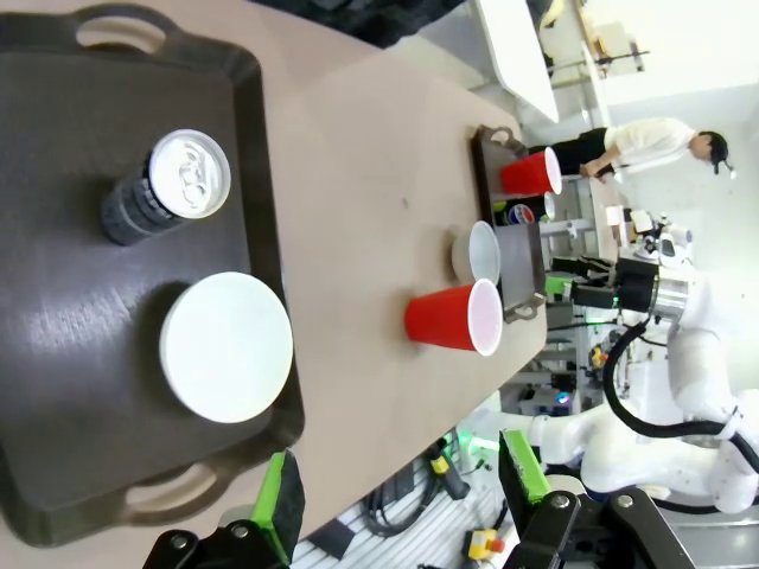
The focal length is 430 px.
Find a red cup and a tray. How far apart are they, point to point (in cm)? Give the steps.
Red cup: pixel (463, 317), depth ~ 52.4 cm
Tray: pixel (96, 427), depth ~ 27.9 cm
Offset across the image ~ 33.9 cm
Depth offset = 52.4 - 27.9 = 24.5 cm
Total distance = sqrt(offset across the image**2 + depth offset**2) = sqrt(33.9**2 + 24.5**2) = 41.8 cm
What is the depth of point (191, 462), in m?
0.349
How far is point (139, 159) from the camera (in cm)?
31.4
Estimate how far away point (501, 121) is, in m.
0.962
